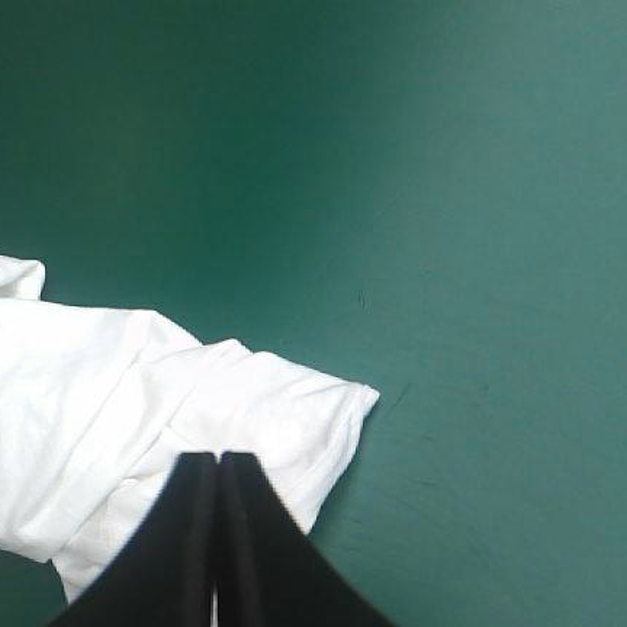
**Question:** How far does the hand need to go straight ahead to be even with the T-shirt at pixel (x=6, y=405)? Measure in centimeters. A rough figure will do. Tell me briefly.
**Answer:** Roughly 24 centimeters ahead of the tips.

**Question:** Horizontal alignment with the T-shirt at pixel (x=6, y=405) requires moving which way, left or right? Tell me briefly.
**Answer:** The T-shirt at pixel (x=6, y=405)? left.

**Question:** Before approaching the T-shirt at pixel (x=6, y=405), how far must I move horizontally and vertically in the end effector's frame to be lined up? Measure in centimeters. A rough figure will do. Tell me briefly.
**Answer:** Go 11 centimeters left and 11 centimeters down.

